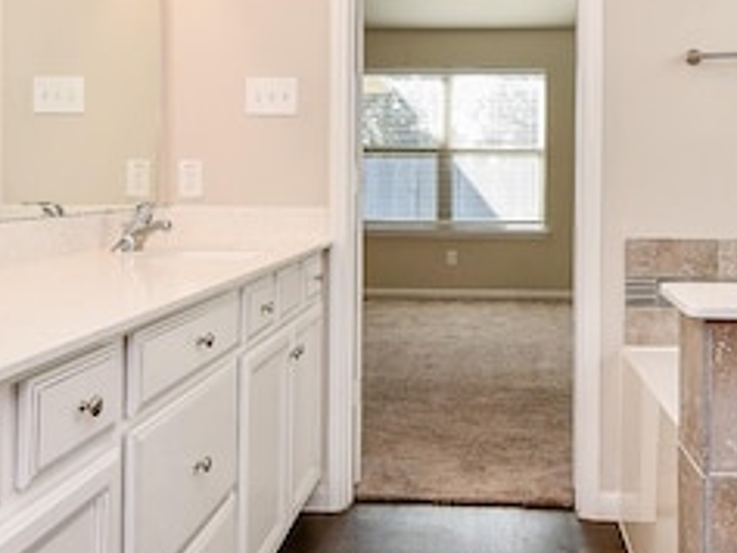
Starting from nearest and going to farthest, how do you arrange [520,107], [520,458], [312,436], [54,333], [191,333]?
[54,333] < [191,333] < [312,436] < [520,458] < [520,107]

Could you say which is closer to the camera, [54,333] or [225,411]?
[54,333]

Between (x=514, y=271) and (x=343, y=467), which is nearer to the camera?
(x=343, y=467)

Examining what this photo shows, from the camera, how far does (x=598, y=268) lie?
8.75 feet

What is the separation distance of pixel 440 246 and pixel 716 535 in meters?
6.21

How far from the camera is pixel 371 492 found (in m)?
2.95

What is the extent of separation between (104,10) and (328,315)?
1.13 metres

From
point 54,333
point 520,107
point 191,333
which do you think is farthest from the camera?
point 520,107

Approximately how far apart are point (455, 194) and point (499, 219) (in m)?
0.43

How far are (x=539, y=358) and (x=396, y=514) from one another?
94.2 inches

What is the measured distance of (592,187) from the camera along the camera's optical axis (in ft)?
8.68

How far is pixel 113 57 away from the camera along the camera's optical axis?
2435mm

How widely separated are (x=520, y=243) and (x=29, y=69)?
5697 millimetres

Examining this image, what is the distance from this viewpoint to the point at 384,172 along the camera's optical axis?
24.6ft

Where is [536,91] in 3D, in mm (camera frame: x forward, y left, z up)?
(7135, -1438, 1583)

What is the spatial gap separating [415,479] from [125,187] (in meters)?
1.37

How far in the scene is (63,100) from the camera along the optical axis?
86.6 inches

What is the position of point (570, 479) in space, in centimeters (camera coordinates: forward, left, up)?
(303, -70, -68)

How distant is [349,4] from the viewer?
2677 mm

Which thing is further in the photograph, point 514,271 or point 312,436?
point 514,271

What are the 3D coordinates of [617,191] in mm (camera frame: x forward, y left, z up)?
(2646, -782, 273)

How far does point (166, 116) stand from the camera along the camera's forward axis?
2796 mm

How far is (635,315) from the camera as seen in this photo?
2.68 metres
